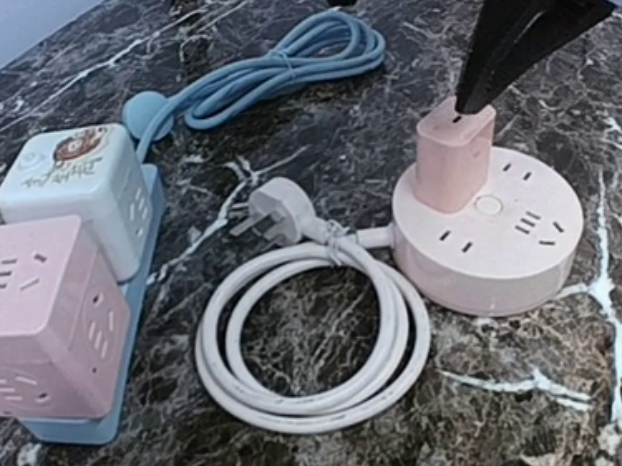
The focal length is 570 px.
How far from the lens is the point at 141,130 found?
15.01 inches

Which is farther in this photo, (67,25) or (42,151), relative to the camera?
(67,25)

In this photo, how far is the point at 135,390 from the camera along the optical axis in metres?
0.252

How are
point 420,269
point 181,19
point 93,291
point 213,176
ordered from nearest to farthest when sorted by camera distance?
point 93,291, point 420,269, point 213,176, point 181,19

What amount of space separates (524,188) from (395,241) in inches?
2.99

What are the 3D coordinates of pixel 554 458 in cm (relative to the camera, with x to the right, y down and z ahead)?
(10.3, 9.3, 21.1)

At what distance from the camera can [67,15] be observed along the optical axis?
645mm

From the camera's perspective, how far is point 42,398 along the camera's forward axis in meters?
0.197

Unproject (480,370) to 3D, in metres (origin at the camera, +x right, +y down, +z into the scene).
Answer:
(0.077, 0.062, 0.247)

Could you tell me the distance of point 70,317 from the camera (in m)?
0.189

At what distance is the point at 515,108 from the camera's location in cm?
39.3

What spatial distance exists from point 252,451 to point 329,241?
0.359 ft

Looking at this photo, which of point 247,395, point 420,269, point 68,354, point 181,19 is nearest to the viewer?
point 68,354

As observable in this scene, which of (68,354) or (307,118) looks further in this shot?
(307,118)

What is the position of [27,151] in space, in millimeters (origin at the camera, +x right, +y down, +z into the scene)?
(-137, -39, 250)

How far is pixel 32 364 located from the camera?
0.587 ft

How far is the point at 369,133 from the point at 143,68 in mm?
235

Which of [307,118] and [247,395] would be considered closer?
[247,395]

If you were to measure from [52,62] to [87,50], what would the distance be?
39 millimetres

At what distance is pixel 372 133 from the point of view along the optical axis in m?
0.383

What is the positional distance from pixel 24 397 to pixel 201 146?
0.761 feet

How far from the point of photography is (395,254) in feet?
0.946

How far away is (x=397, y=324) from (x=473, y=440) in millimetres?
63
